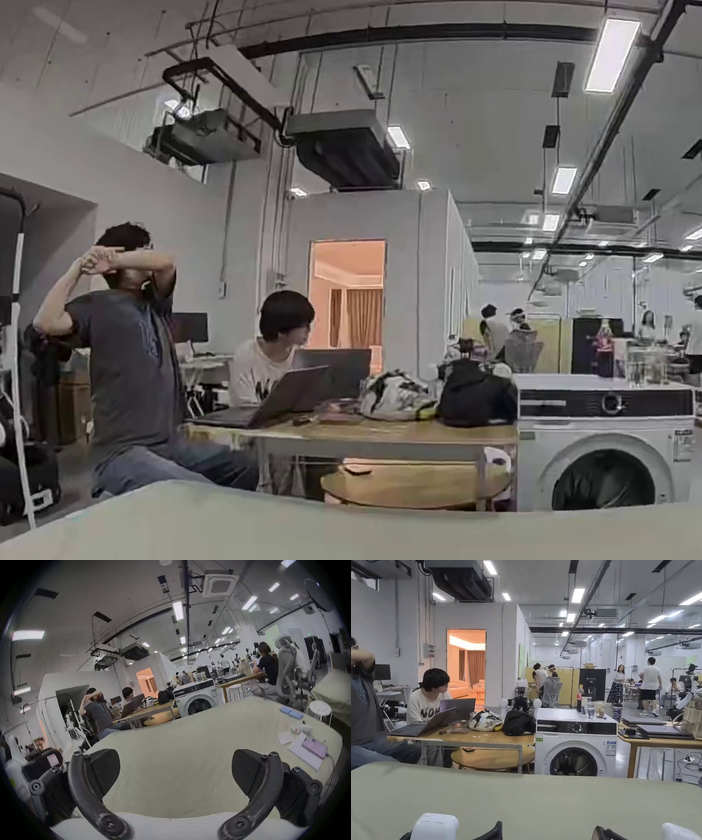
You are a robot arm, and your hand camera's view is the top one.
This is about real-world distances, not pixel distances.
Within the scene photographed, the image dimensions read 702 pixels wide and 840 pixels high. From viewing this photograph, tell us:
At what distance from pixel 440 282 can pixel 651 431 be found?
5.20 metres

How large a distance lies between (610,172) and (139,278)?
28.437 feet

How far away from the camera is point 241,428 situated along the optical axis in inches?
52.17

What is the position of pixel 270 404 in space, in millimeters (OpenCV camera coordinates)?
(-243, 343, 1344)

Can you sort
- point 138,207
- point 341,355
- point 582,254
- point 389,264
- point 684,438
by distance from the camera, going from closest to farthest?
point 684,438, point 341,355, point 138,207, point 389,264, point 582,254

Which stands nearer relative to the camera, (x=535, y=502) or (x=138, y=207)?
(x=535, y=502)

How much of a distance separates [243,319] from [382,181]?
2.58 metres

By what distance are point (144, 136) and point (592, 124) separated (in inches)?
278.69

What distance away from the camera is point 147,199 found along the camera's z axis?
5.42 meters

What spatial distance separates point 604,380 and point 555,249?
704.0cm

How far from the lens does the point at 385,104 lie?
25.705 feet

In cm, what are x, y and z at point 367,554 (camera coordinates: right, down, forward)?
(0.3, 52.1, 81.6)

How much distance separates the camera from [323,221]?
22.354ft

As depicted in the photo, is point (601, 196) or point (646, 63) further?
point (601, 196)

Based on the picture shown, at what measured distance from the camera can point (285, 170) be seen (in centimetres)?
681.9

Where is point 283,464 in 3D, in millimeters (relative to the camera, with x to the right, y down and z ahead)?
(-276, 650, 1657)

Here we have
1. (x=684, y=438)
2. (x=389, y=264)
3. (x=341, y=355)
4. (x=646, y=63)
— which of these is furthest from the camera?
(x=389, y=264)

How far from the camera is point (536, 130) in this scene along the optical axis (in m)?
8.00

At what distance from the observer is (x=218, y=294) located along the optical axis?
6.41m

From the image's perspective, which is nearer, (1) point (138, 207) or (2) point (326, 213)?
(1) point (138, 207)

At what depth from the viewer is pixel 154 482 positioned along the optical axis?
1.34m

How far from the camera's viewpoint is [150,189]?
214.87 inches

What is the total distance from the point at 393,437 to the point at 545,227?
7.74 meters
